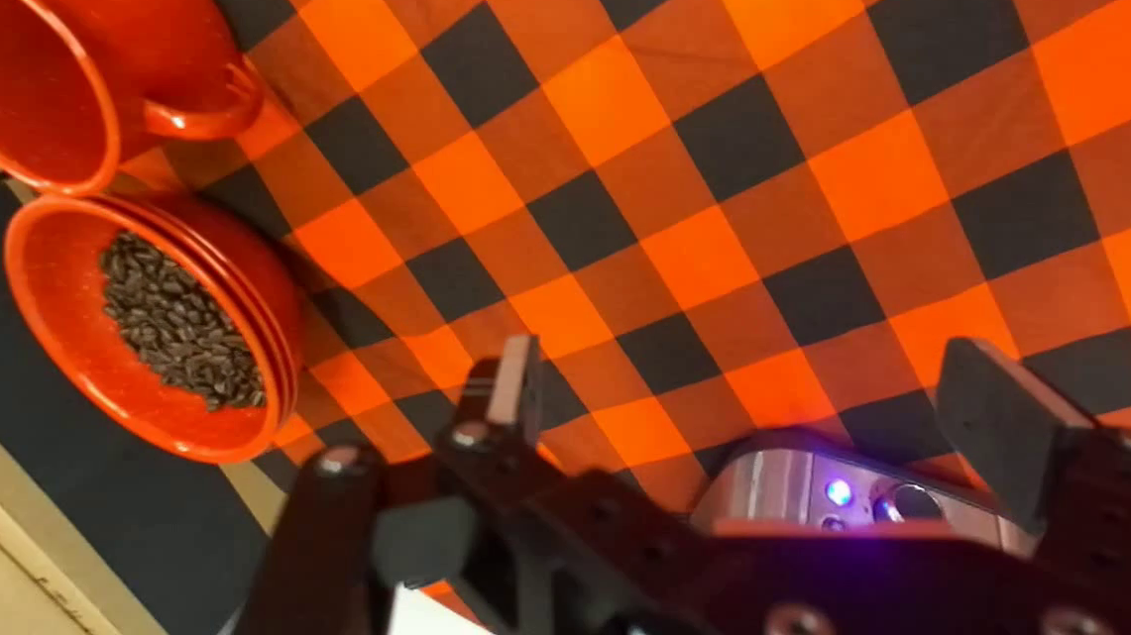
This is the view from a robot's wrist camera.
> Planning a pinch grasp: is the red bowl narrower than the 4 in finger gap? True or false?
false
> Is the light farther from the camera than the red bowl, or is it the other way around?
My answer is the red bowl.
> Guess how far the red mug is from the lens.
It's roughly 11.7 in from the lens.
